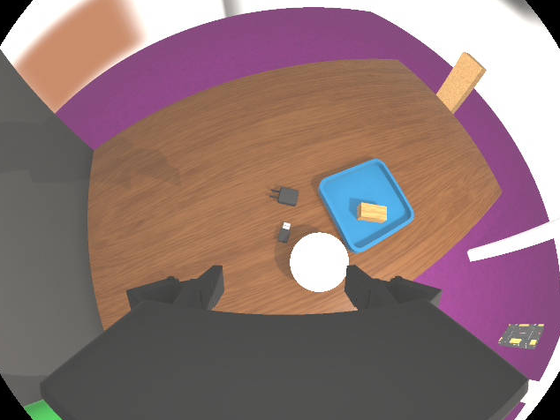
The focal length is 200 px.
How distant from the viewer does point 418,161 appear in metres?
0.424

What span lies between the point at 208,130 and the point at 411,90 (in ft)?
2.283

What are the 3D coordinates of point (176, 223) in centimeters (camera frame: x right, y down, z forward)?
(-21.4, 2.8, 37.7)

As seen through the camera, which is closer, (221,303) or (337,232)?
(221,303)

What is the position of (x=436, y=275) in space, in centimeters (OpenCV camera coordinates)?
(113.0, 47.4, 109.0)

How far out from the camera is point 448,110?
0.508m

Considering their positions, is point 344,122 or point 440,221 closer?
point 440,221

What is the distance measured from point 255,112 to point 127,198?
0.391m

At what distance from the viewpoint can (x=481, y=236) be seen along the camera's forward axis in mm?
1162

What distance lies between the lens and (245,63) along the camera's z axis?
6.073 feet

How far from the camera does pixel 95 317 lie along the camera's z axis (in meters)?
0.292

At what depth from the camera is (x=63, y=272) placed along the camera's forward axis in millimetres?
247

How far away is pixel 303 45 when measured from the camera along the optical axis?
6.594 ft

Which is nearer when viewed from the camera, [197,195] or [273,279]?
[273,279]

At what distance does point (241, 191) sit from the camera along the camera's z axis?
0.398 meters

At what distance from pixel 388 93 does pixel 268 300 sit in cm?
67.5

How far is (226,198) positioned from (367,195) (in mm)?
287

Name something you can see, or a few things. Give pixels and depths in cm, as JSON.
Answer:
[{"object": "bowl", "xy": [319, 262], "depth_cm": 34.7}, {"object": "charger", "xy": [286, 196], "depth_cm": 37.6}, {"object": "tray", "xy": [369, 190], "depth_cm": 39.4}, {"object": "USB stick", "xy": [284, 233], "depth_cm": 36.0}, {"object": "block", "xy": [372, 213], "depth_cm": 35.3}]
